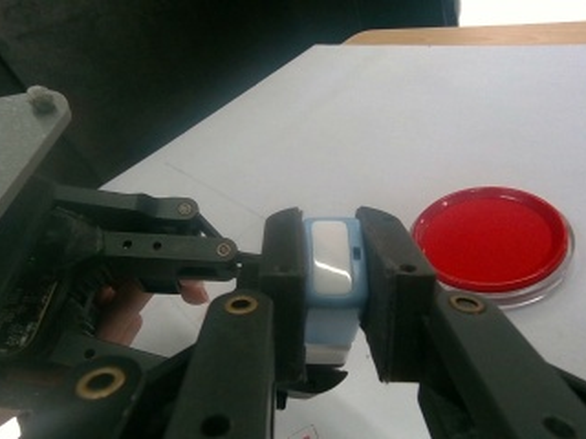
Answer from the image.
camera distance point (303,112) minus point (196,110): -0.806 metres.
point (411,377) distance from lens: 0.077 metres.
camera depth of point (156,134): 1.204 metres.
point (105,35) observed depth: 1.029 metres.
